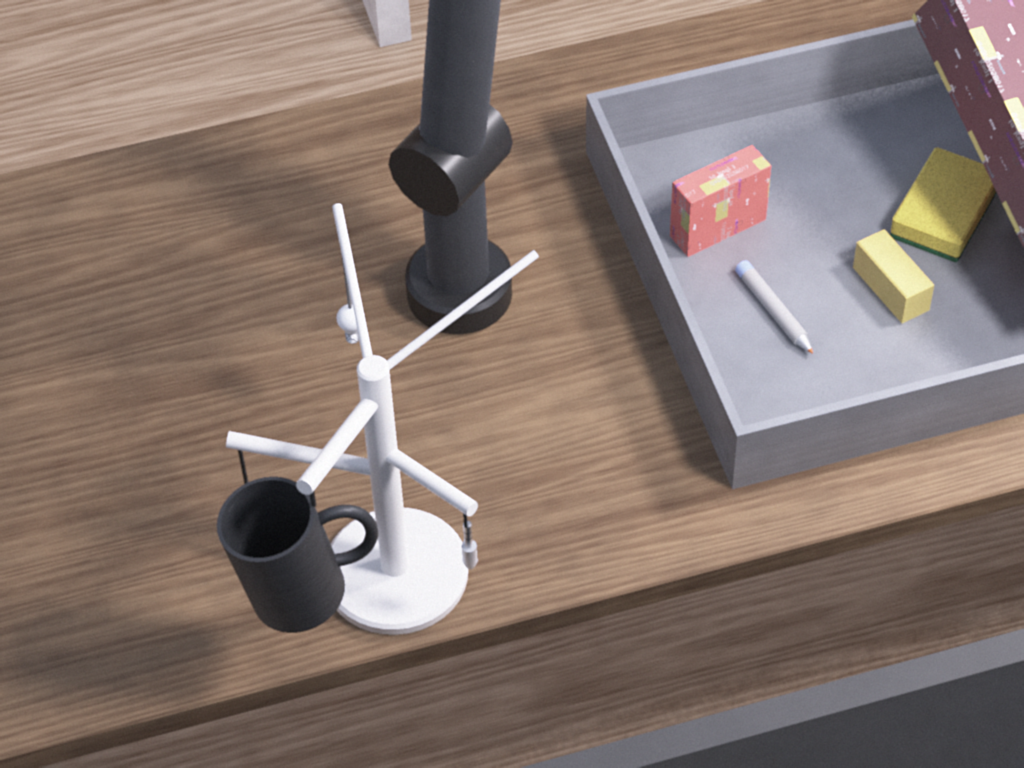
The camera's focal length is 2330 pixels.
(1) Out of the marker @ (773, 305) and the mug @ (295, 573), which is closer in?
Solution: The mug is nearer.
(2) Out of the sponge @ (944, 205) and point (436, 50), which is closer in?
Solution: Point (436, 50) is nearer.
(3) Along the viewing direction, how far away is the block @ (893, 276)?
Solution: It's about 2.0 m away.
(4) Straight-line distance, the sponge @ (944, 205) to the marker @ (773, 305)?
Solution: My estimate is 0.2 m.
